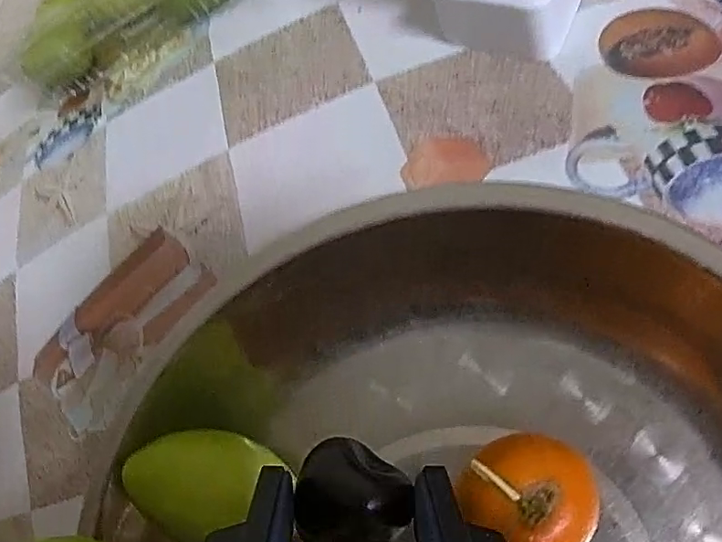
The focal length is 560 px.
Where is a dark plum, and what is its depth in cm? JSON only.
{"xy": [355, 512], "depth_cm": 11.7}
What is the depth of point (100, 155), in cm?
25.5
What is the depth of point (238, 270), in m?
0.164
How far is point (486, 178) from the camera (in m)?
0.179
